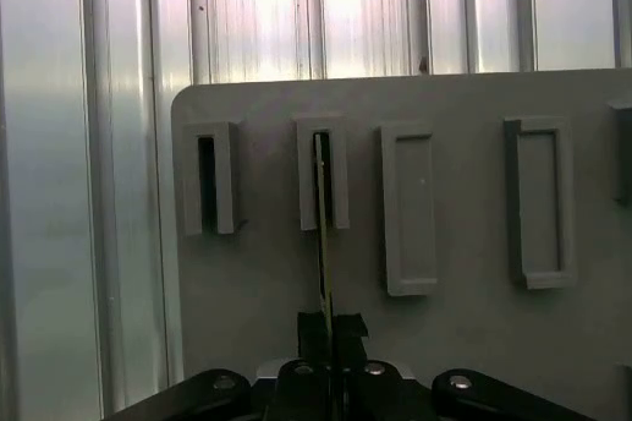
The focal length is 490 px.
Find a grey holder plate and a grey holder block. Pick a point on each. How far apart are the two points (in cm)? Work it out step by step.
Grey holder plate: at (559, 296), depth ≈ 17.5 cm
Grey holder block: at (539, 168), depth ≈ 16.6 cm
Gap in the image plane ≈ 4.9 cm
Depth gap = 17.5 - 16.6 = 0.9 cm
Total distance = √(gap in the image plane² + depth gap²) = √(4.9² + 0.9²) = 5.0 cm
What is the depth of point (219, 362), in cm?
17.5
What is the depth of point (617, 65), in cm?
18.2
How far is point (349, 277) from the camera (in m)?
0.174
